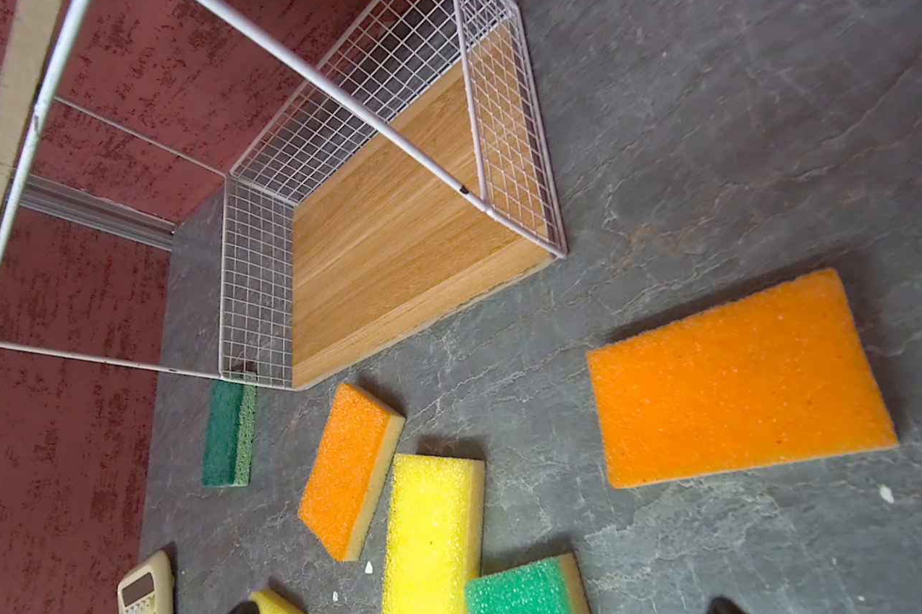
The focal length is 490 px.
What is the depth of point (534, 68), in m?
0.351
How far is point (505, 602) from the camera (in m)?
0.275
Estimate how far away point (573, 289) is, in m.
0.302
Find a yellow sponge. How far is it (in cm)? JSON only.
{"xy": [437, 485], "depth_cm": 31.9}
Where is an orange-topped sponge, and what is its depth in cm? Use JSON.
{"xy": [746, 386], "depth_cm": 21.5}
